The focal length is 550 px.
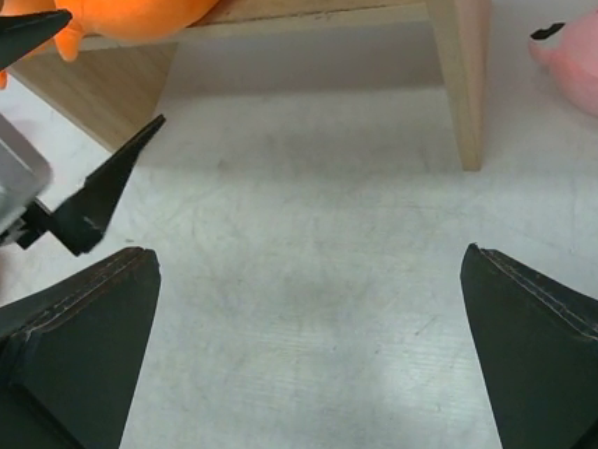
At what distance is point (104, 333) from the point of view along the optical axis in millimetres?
115

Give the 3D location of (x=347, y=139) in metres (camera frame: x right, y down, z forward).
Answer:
(0.049, -0.087, 0.552)

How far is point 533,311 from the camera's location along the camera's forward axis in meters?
0.105

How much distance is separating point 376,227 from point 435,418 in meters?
0.168

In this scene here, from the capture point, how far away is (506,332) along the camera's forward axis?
120 mm

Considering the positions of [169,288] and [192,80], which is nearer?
[169,288]

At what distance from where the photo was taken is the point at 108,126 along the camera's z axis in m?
0.595

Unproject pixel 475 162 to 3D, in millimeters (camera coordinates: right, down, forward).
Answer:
(155, -54, 476)

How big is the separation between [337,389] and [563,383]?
1.265 ft

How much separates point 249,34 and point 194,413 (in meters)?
0.328

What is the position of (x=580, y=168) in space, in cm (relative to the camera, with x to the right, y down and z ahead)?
(23.9, -4.7, 45.8)

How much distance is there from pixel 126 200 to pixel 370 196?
283 mm

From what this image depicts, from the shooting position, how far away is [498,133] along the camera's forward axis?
49.7cm

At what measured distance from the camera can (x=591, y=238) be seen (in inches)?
17.12

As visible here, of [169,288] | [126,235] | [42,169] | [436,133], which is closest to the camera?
[42,169]

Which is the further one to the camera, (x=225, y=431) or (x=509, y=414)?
(x=225, y=431)

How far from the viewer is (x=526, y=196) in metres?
0.466

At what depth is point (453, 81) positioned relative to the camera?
374 mm

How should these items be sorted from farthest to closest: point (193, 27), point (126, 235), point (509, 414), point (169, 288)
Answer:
point (126, 235)
point (169, 288)
point (193, 27)
point (509, 414)

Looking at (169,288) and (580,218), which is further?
(169,288)

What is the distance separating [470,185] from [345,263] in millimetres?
132

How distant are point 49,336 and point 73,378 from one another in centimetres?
1.4

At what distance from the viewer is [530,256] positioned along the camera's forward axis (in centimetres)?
44.7
